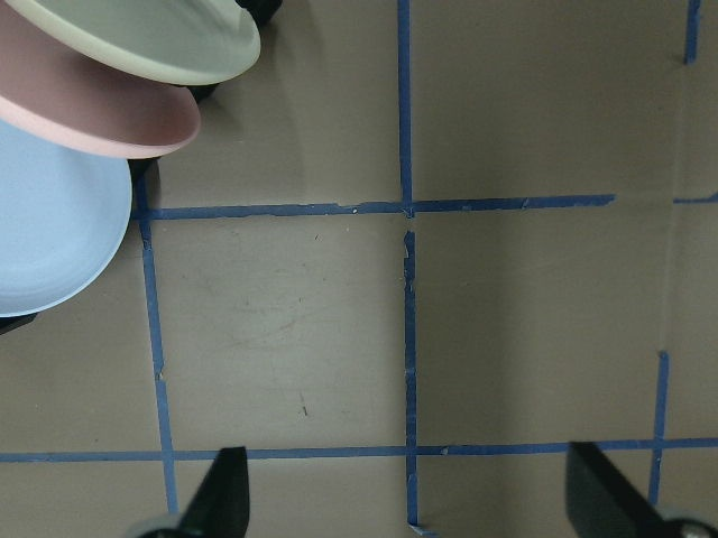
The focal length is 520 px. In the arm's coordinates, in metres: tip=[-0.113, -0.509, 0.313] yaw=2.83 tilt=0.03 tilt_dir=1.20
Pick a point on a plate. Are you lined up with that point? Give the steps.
Plate: pixel (65, 198)
Spot straight below the gripper: (378, 283)
Offset right in the picture ≈ -0.267 m
Offset up in the picture ≈ 0.084 m
Picture right, in the arm's axes = (cos(yaw), sin(yaw)) = (cos(2.83), sin(2.83)) = (-0.952, 0.307)
Picture up, in the arm's axes = (-sin(yaw), cos(yaw)) = (-0.307, -0.952)
Move = offset right × picture right + offset up × picture up = -0.267 × (-0.952, 0.307) + 0.084 × (-0.307, -0.952) = (0.228, -0.162) m
New position = tip + move = (-0.113, -0.509) + (0.228, -0.162) = (0.115, -0.671) m
Distance to move = √(0.228² + (-0.162)²) = 0.280 m
Lined up (within 0.02 m)? 0.280 ≥ 0.02, so no
